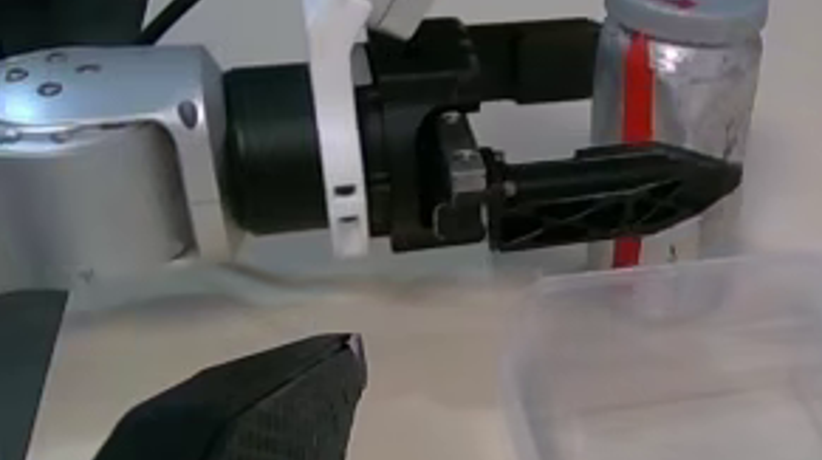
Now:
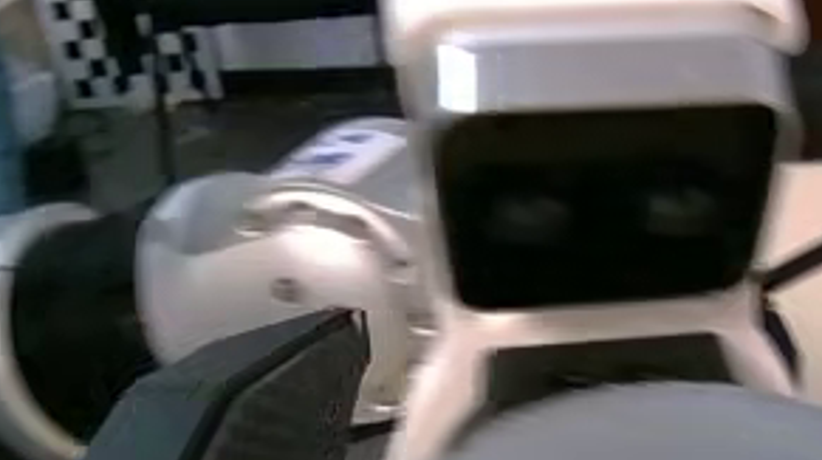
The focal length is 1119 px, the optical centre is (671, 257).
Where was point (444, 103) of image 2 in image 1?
moved
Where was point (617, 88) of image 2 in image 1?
out of view
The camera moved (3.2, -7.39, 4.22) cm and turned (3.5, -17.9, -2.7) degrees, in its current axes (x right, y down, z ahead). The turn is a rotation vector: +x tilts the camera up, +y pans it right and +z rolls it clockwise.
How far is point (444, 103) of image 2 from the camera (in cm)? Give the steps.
Match in image 1: it moved, so can't triangulate
Estimated depth ≈ 12.0 cm
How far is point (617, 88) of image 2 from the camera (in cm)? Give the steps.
Match in image 1: out of view, so can't triangulate
Estimated depth ≈ 12.2 cm
